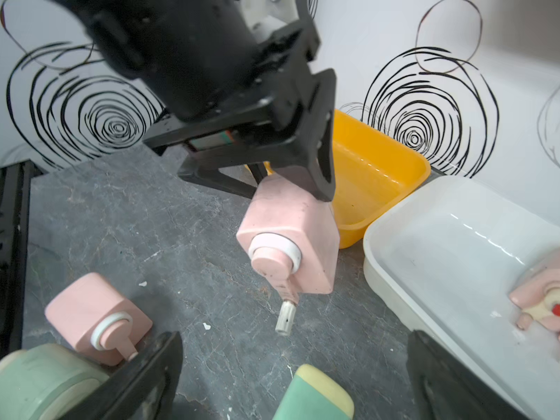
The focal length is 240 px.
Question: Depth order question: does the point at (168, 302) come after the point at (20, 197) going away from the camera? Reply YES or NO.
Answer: NO.

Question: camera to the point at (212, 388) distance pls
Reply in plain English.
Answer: Its depth is about 26.2 cm.

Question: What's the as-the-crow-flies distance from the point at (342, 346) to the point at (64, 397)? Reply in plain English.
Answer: Looks like 26.0 cm.

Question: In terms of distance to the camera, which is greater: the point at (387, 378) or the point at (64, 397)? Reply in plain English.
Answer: The point at (387, 378), by depth.

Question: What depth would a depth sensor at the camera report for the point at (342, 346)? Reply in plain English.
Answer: 28.1 cm or so.

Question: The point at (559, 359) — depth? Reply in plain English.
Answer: Roughly 25.4 cm.

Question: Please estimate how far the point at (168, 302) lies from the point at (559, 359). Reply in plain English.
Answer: About 48.3 cm, straight-line.

